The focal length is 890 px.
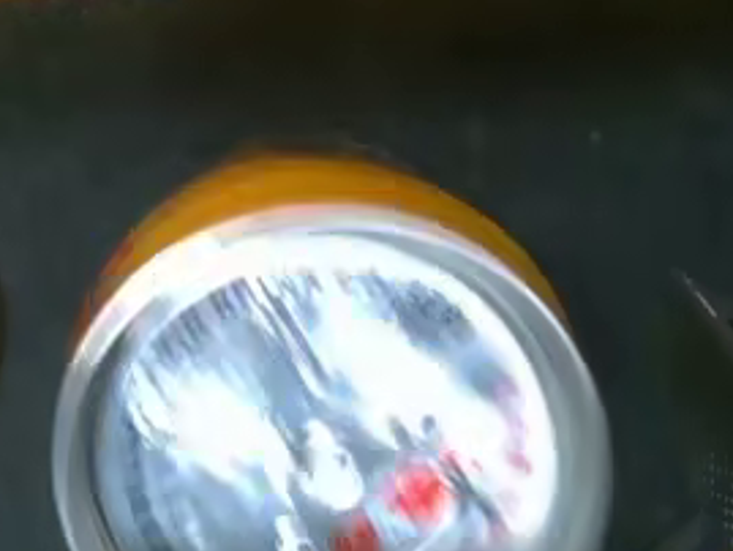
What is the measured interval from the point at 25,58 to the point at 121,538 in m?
0.102

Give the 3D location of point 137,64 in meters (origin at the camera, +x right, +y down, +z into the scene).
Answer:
(-0.042, -0.039, 0.162)

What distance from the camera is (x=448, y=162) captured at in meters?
0.171

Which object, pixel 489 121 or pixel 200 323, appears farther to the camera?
pixel 489 121

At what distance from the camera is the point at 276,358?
0.105 meters

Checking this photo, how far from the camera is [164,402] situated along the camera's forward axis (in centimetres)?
10.2

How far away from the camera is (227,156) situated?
0.167 meters

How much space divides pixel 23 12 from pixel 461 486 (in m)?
0.119

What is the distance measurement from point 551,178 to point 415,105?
0.096 feet

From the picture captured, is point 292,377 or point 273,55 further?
point 273,55

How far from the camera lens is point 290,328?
0.105 m

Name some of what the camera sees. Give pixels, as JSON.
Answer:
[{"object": "gold can", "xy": [331, 473]}]

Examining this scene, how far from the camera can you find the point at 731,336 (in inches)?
4.49

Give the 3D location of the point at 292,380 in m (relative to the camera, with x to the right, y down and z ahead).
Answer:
(-0.009, 0.013, 0.104)

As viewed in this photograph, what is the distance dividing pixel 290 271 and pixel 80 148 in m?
0.079

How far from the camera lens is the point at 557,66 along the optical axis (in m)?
0.170

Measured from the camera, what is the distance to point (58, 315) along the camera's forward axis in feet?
0.561
